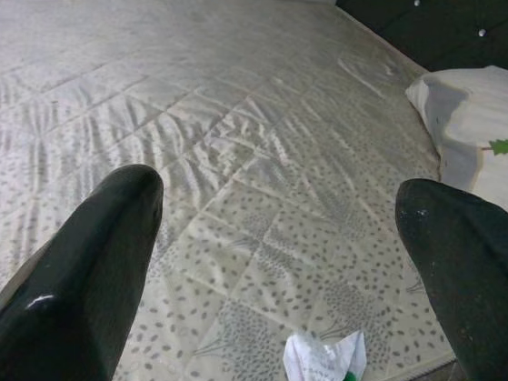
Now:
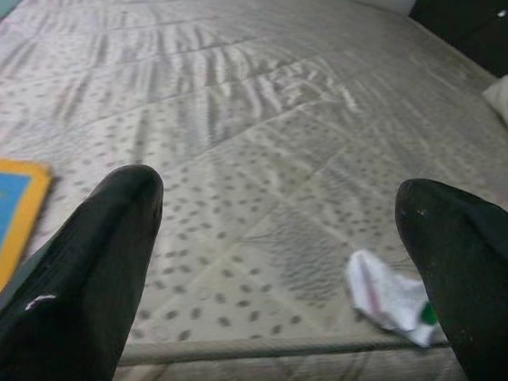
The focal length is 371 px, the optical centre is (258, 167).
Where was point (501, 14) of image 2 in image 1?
[416, 3]
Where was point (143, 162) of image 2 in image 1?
hidden
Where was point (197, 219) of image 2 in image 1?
[158, 343]
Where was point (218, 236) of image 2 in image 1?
[177, 356]
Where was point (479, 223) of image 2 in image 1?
on the gripper
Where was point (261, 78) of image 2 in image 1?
[196, 149]
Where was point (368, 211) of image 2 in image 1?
[300, 284]
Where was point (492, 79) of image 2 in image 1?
[414, 69]
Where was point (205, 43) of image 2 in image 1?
[139, 119]
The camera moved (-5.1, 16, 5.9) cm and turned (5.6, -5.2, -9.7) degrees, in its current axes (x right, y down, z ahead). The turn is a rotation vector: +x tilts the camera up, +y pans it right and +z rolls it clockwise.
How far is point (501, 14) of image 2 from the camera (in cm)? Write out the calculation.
Match in image 1: (416, 3)
Lens distortion: small
With the camera's turn undone = (416, 3) rotated by (-5.6, 5.2, 9.7) degrees = (474, 70)
Disparity in y = 70 - 14 = 56 px
Pixels from centre = 70 - 167 = -97 px
Depth = (focal length * move down - pixels from centre * move ahead) / disparity = (371 * 16 - (-97) * 5.9) / 56 = (5936 - (-572.3)) / 56 = 6508.3 / 56 = 116.2 cm
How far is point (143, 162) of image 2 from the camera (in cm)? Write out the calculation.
Match in image 1: hidden, so can't triangulate
Estimated depth ~ 34.9 cm
